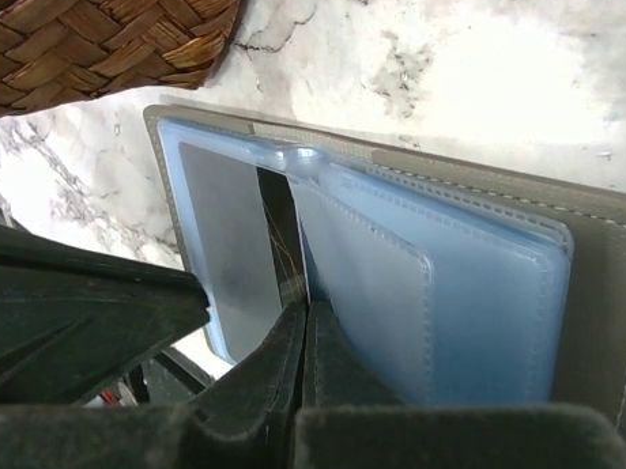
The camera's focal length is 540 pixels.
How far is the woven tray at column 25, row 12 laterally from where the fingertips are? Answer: Probably 4.8 centimeters left.
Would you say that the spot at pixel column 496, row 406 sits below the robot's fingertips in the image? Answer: Yes.
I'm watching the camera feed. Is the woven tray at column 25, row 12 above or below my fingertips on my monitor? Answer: In the camera image, the woven tray at column 25, row 12 is above the fingertips.
